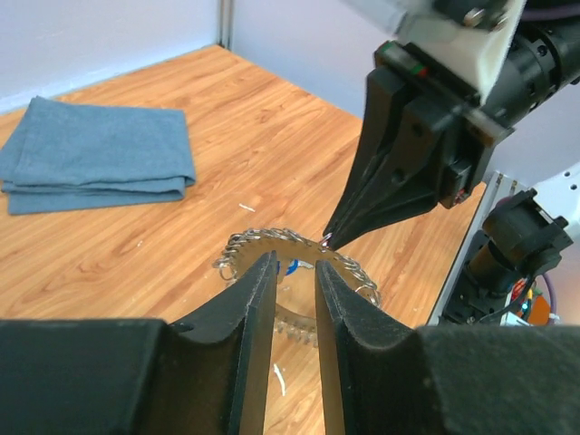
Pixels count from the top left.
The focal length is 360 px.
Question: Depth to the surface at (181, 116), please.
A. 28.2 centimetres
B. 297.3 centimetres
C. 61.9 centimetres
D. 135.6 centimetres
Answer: C.

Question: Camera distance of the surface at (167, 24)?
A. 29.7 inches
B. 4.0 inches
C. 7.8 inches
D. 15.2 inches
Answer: A.

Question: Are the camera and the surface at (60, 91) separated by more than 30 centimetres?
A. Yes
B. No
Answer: A.

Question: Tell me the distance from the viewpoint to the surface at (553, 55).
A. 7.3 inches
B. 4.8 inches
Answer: A.

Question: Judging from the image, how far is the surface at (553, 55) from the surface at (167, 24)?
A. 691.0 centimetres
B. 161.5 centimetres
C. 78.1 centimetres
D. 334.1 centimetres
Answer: C.

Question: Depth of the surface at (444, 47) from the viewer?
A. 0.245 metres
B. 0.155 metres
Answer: B.

